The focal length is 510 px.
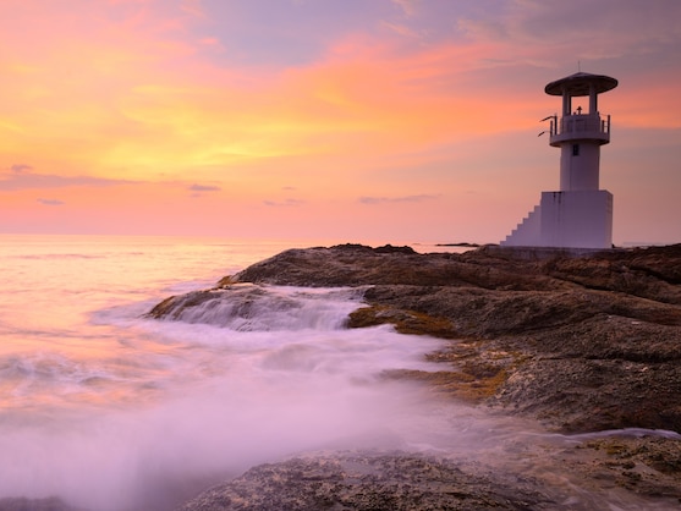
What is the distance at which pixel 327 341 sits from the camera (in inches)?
351

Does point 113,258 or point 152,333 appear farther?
point 113,258

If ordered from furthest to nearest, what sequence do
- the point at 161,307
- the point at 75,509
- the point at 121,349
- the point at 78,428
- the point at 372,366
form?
the point at 161,307, the point at 121,349, the point at 372,366, the point at 78,428, the point at 75,509

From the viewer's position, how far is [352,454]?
3.99 metres

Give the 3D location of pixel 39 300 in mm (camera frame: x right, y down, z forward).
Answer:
(-11038, 1642, 18504)

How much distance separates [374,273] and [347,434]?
8.48 metres

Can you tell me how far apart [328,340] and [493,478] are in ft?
18.9

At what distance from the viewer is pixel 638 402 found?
469 centimetres

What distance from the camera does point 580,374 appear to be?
5.43 meters

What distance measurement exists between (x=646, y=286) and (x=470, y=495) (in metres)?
11.0

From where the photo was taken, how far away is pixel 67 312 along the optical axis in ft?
51.0

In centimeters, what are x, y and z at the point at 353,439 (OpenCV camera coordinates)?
(12, 173, 478)

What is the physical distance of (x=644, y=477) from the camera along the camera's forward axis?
343 cm

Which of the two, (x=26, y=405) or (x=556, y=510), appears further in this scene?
(x=26, y=405)

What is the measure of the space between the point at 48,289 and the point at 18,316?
854 cm

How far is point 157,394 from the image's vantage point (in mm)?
6865

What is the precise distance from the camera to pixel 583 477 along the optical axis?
3.45m

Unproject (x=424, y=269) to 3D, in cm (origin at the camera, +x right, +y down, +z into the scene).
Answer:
(219, 37, 1331)

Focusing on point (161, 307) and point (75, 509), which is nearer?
point (75, 509)

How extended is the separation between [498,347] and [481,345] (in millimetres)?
352

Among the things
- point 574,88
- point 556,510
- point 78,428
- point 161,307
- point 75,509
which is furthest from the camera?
point 574,88

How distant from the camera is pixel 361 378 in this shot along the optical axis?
7.03 metres

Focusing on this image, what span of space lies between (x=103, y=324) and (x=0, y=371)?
547 centimetres
